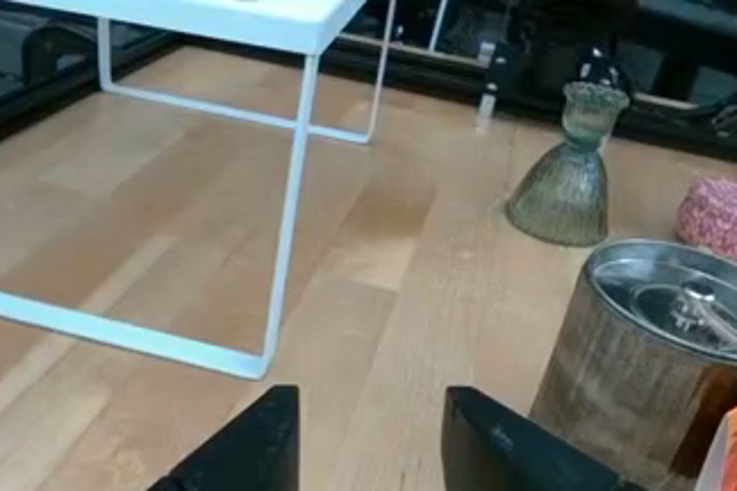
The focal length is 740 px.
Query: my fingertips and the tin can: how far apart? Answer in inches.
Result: About 5.1 inches
